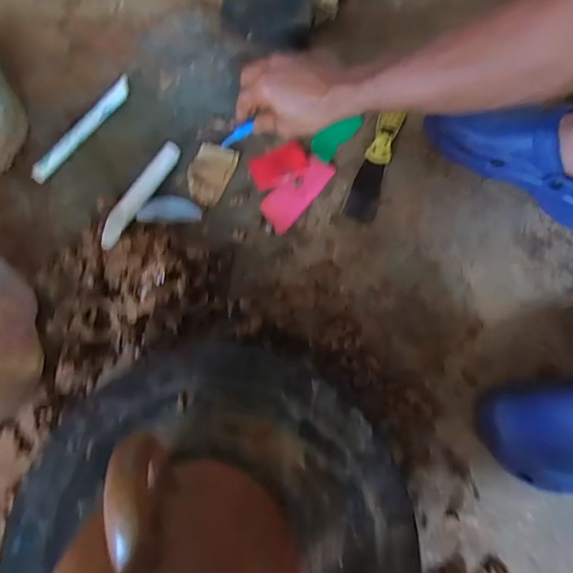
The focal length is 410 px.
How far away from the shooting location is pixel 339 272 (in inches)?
19.40

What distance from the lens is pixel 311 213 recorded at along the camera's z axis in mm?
512

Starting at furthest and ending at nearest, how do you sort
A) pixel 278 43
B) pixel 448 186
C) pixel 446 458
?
pixel 278 43 → pixel 448 186 → pixel 446 458

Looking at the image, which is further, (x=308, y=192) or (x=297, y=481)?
(x=308, y=192)

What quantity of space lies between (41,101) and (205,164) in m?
0.261

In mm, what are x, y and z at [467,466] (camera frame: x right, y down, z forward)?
(192, 191, 435)

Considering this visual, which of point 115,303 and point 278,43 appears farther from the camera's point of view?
point 278,43

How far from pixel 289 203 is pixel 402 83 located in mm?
189

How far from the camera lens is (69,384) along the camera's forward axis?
44.4 centimetres

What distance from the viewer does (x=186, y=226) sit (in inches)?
19.62

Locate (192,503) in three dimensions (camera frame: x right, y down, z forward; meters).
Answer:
(-0.056, 0.130, 0.245)

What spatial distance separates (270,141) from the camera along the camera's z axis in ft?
1.723

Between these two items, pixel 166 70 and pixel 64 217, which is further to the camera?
pixel 166 70

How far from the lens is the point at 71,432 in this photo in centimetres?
36.6

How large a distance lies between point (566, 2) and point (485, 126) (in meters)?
0.176

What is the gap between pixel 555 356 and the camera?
18.19 inches

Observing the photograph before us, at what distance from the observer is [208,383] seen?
14.62 inches

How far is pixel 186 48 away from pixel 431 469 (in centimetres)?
62.4

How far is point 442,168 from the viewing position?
20.44 inches

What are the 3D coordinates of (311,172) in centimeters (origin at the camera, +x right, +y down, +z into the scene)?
(3.2, -14.6, 52.2)

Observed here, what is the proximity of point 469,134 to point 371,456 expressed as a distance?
380mm

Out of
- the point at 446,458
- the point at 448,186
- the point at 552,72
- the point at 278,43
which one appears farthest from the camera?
the point at 278,43

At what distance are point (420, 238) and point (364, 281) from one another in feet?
0.286
